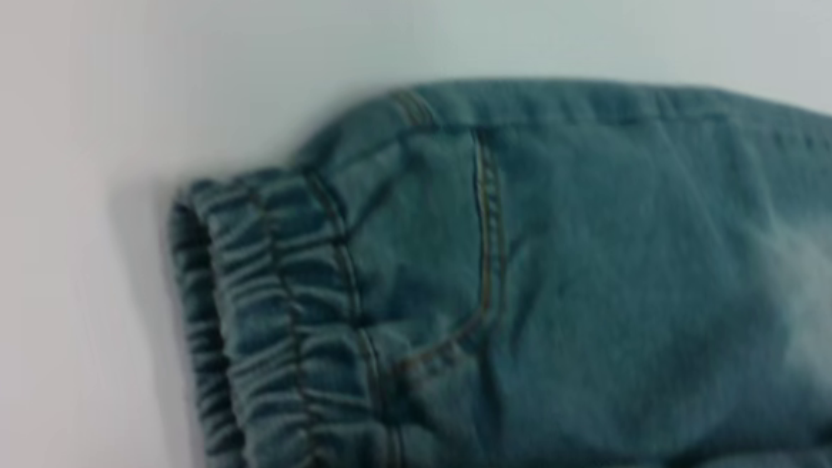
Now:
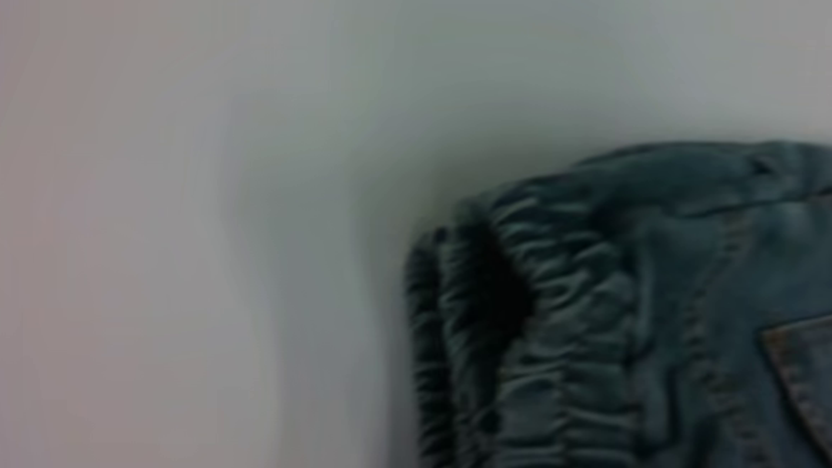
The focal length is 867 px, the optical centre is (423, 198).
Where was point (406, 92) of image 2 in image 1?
[168, 31]
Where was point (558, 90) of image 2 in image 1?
[337, 25]
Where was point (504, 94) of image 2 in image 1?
[278, 31]
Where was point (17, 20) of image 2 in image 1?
out of view
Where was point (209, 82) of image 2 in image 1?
out of view
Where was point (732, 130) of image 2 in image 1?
[516, 59]
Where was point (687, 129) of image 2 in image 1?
[470, 59]
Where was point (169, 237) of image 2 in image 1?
out of view
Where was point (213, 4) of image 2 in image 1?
out of view
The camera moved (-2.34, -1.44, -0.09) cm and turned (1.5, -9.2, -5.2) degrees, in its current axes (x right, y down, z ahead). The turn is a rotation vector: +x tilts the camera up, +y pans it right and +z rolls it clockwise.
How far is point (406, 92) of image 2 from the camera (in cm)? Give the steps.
Same point in image 1: (168, 31)
Lens distortion: small
Corrected for the turn = (168, 31) rotated by (-1.5, 9.2, 5.2) degrees = (329, 44)
Disparity in x = 329 - 406 = -77 px
Pixels from centre = 329 - 423 = -94 px
Depth = (focal length * move right - pixels from centre * move ahead) / disparity = (867 * (-2.34) - (-94) * (-0.09)) / (-77) = (-2028.78 - 8.46) / (-77) = -2037.24 / (-77) = 26.5 cm
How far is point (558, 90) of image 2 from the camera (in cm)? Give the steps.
Same point in image 1: (337, 25)
Lens distortion: small
Corrected for the turn = (337, 25) rotated by (-1.5, 9.2, 5.2) degrees = (491, 48)
Disparity in x = 491 - 558 = -67 px
Pixels from centre = 491 - 423 = 68 px
Depth = (focal length * move right - pixels from centre * move ahead) / disparity = (867 * (-2.34) - 68 * (-0.09)) / (-67) = (-2028.78 - (-6.12)) / (-67) = -2022.66 / (-67) = 30.2 cm
